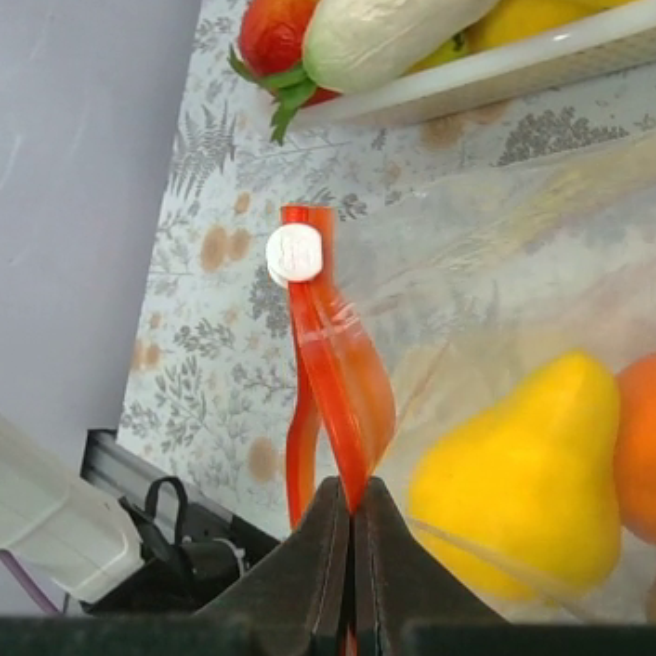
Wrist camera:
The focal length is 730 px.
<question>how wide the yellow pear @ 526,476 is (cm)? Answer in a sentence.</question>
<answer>The yellow pear @ 526,476 has a width of 6.8 centimetres.</answer>
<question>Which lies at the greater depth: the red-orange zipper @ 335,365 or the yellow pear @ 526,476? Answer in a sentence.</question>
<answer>Between the red-orange zipper @ 335,365 and the yellow pear @ 526,476, the more distant from the lens is the yellow pear.</answer>
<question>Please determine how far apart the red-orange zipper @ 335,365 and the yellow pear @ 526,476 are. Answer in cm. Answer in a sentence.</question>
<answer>The red-orange zipper @ 335,365 and the yellow pear @ 526,476 sit about 11.7 centimetres from each other.</answer>
